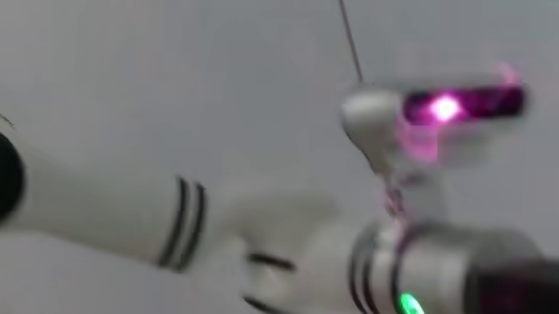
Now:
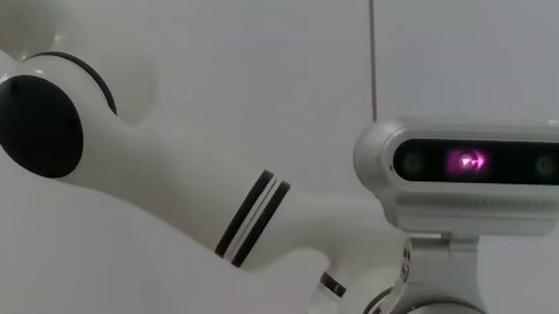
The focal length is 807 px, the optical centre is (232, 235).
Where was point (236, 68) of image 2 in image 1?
[183, 1]
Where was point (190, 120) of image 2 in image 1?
[151, 68]
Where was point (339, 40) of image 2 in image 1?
out of view
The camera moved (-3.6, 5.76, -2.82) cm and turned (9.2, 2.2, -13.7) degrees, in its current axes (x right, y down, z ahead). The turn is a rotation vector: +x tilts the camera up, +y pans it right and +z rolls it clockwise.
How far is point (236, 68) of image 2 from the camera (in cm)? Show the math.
Match in image 1: (183, 1)
Lens distortion: small
With the camera's turn undone = (183, 1) rotated by (-9.2, -2.2, 13.7) degrees = (194, 127)
Parallax in y = 127 - 68 = 59 px
Pixels from centre = 127 - 235 = -108 px
Depth = (focal length × move down - pixels from centre × move ahead) / parallax = (807 × 5.76 - (-108) × (-2.82)) / 59 = (4648.32 - 304.56) / 59 = 4343.76 / 59 = 73.6 cm
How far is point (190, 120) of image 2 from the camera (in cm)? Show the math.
Match in image 1: (151, 68)
Lens distortion: small
With the camera's turn undone = (151, 68) rotated by (-9.2, -2.2, 13.7) degrees = (148, 181)
Parallax in y = 181 - 120 = 61 px
Pixels from centre = 181 - 235 = -54 px
Depth = (focal length × move down - pixels from centre × move ahead) / parallax = (807 × 5.76 - (-54) × (-2.82)) / 61 = (4648.32 - 152.28) / 61 = 4496.04 / 61 = 73.7 cm
